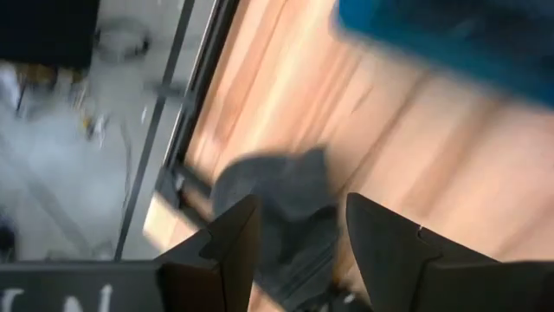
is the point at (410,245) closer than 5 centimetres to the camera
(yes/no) No.
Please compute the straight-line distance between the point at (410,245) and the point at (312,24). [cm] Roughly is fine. 29 centimetres.
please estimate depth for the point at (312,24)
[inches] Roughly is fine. 12 inches.
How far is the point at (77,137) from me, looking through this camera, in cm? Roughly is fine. 221 centimetres.
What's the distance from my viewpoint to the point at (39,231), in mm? 2764 millimetres.
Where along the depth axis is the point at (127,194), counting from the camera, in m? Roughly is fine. 2.01 metres.
